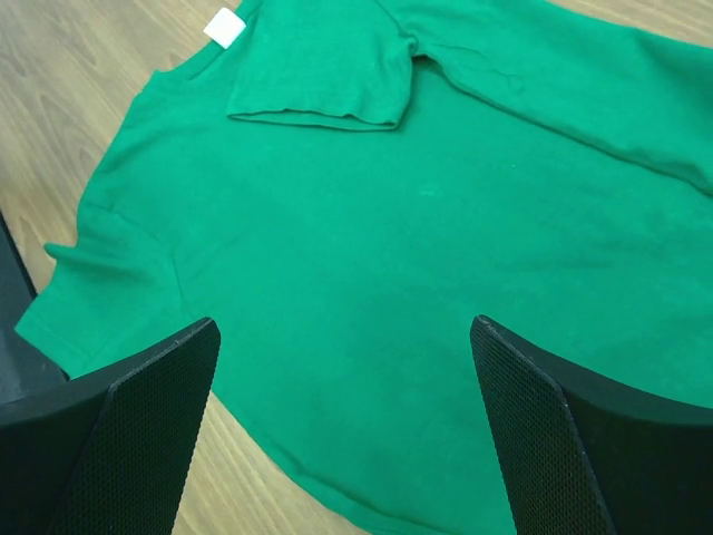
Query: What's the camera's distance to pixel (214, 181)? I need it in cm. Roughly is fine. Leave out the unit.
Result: 38
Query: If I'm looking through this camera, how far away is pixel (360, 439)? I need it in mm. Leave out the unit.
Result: 278
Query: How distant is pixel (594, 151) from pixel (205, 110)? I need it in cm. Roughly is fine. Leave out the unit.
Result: 33
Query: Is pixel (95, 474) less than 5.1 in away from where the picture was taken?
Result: Yes
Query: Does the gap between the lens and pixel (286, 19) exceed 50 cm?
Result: No
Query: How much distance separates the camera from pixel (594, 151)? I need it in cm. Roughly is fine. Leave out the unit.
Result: 28
